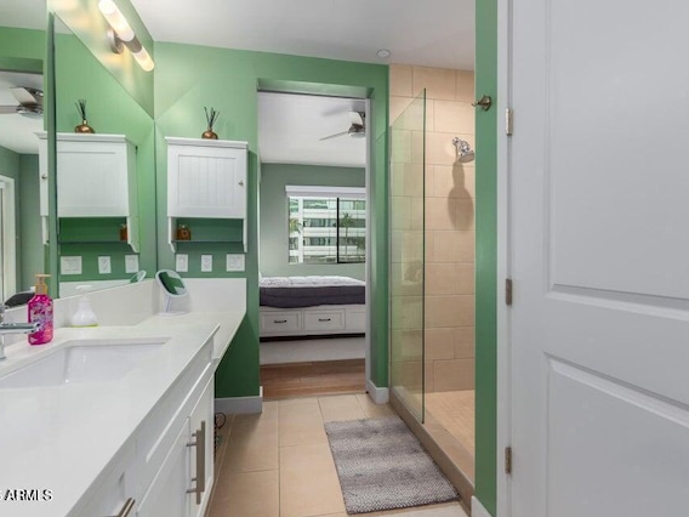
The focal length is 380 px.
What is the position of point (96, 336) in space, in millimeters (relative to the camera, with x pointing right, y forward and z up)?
(-865, 1341, -273)

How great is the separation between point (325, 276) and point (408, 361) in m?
4.28

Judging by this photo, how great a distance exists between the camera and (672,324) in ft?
2.55

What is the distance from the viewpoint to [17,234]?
127 cm

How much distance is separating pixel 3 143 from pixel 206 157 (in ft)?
4.93

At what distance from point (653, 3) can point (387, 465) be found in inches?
85.6

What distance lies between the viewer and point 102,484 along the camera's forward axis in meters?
0.59

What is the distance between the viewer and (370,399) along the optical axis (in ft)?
9.91

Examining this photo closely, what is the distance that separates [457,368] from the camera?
298 cm

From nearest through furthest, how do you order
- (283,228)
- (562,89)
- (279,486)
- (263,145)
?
(562,89), (279,486), (263,145), (283,228)

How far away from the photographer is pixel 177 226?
274 cm

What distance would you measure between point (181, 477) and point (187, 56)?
2694 mm

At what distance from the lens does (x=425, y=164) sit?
2.78 meters

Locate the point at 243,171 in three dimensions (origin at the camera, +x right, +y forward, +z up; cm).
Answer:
(-71, 269, 61)

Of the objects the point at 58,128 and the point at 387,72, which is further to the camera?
the point at 387,72

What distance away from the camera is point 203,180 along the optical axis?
8.68 ft

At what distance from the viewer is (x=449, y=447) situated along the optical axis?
2.10 meters

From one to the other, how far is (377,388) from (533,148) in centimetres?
227

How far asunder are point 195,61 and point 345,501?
293cm

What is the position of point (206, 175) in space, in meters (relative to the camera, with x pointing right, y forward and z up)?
(-0.95, 2.65, 0.58)

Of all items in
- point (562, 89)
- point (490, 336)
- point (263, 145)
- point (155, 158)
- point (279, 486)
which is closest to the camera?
point (562, 89)

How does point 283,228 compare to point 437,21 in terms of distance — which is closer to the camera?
point 437,21
